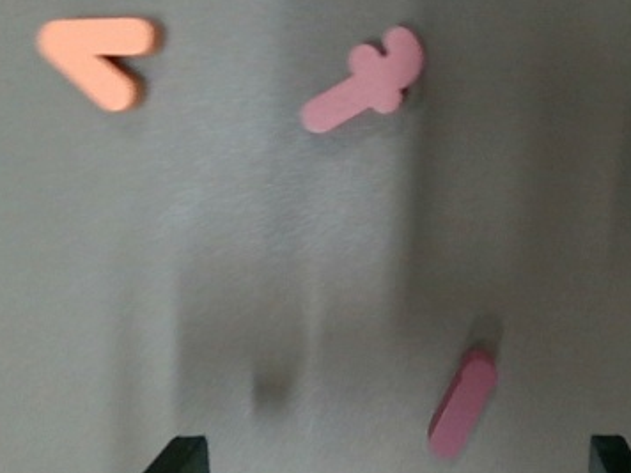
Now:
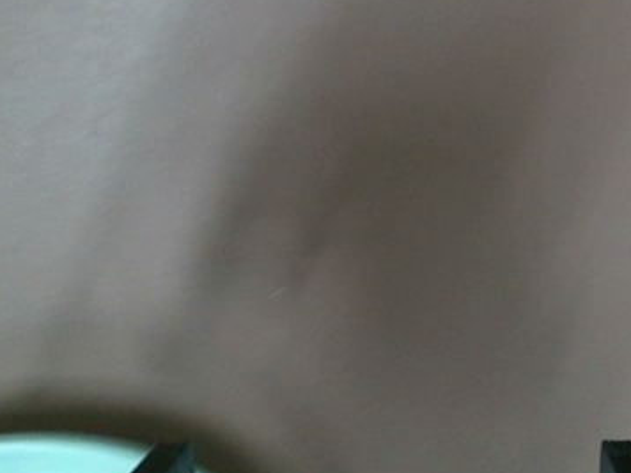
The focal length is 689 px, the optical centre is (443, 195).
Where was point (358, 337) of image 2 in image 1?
out of view
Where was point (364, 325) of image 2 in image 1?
out of view
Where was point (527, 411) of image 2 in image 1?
out of view
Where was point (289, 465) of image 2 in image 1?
out of view
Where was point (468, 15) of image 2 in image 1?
out of view
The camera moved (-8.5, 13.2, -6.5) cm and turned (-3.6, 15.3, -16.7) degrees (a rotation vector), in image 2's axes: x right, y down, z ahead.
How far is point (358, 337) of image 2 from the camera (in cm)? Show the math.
Match in image 1: out of view, so can't triangulate
Depth by eye ≈ 26.0 cm
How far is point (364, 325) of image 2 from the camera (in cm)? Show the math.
Match in image 1: out of view, so can't triangulate
Depth by eye ≈ 26.0 cm
